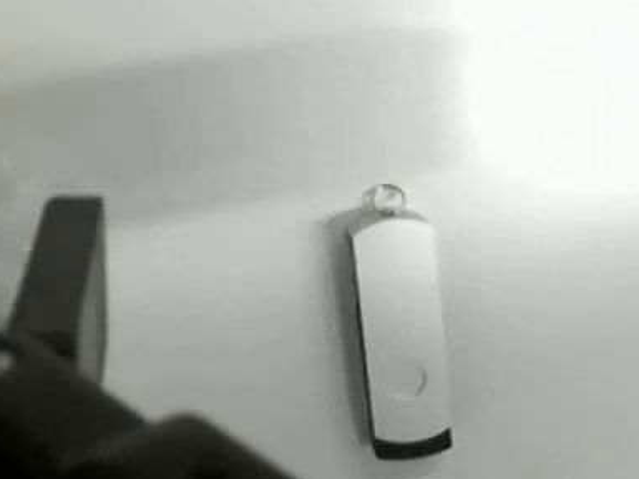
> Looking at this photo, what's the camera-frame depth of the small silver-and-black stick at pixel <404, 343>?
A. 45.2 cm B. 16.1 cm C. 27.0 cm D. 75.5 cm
C.
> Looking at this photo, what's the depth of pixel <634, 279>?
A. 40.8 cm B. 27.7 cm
B.
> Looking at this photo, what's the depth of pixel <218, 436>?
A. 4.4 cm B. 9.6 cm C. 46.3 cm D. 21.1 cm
B.
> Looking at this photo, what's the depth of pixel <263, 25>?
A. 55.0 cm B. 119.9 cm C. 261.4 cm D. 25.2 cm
D.
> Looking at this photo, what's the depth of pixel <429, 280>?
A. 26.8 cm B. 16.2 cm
A.
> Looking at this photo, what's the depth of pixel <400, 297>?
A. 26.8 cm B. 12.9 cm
A.
